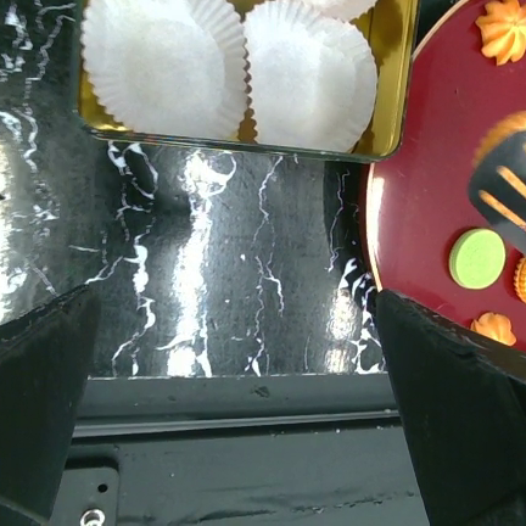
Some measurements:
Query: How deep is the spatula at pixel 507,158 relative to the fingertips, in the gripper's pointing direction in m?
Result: 0.058
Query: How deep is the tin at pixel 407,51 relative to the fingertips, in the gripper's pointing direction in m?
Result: 0.161
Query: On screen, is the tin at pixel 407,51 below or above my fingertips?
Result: Above
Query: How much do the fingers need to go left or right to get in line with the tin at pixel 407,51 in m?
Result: right by 0.088
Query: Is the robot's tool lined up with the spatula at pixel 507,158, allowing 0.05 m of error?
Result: Nope
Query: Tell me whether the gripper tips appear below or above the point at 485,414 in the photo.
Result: Above
